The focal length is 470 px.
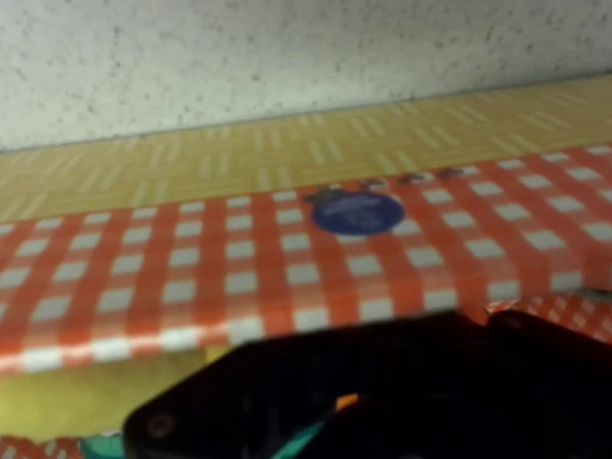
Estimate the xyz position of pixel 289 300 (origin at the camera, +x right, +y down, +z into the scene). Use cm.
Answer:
(-0.3, 1.1, 7.3)

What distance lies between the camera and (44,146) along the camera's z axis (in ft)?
0.52

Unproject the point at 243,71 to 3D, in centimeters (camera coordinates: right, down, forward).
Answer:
(-2.0, -5.0, 14.9)

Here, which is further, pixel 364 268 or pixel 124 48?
pixel 124 48

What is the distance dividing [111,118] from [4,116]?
0.108 feet

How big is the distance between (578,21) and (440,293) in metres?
0.13

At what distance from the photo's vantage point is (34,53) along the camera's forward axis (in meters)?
0.14

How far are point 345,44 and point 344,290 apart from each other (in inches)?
3.88

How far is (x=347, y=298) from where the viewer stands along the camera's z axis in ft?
0.25

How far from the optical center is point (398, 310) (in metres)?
0.08

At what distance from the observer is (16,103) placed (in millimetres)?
145

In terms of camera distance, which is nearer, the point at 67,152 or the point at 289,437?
the point at 289,437

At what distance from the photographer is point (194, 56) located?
14.3 cm

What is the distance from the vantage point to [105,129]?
0.15m

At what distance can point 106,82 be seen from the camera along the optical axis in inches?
5.71

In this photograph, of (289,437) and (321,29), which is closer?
(289,437)

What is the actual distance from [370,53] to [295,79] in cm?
2.5

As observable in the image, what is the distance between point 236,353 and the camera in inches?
4.22

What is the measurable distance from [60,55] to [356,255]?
0.11 metres

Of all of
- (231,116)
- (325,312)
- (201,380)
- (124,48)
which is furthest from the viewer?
(231,116)

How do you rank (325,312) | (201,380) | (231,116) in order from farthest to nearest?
1. (231,116)
2. (201,380)
3. (325,312)

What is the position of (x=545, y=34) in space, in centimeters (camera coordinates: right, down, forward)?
(7.8, -6.3, 15.5)

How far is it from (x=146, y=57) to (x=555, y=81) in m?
0.14
